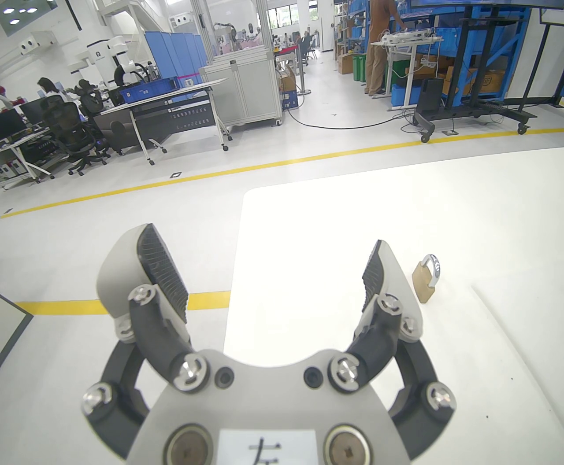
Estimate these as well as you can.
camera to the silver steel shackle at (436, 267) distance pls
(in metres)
0.237 meters
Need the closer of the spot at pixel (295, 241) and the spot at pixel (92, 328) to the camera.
The spot at pixel (295, 241)
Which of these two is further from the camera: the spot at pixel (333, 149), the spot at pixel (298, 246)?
The spot at pixel (333, 149)
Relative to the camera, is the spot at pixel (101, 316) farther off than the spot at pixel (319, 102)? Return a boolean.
False
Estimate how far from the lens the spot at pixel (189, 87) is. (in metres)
2.383 meters
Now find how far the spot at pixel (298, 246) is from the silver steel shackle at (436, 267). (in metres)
0.201 meters
